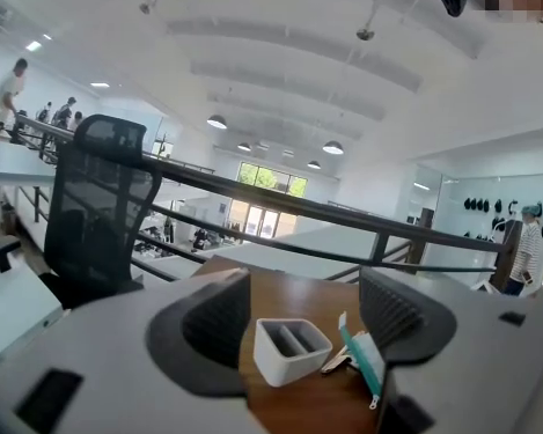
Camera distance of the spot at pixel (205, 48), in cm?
296.1 centimetres
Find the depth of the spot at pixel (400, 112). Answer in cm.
287.6 centimetres
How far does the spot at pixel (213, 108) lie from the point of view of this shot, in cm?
559.1 centimetres
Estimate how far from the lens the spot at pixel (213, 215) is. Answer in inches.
309.3 inches
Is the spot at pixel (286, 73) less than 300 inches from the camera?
Yep
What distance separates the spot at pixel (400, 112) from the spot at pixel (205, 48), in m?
4.984 metres
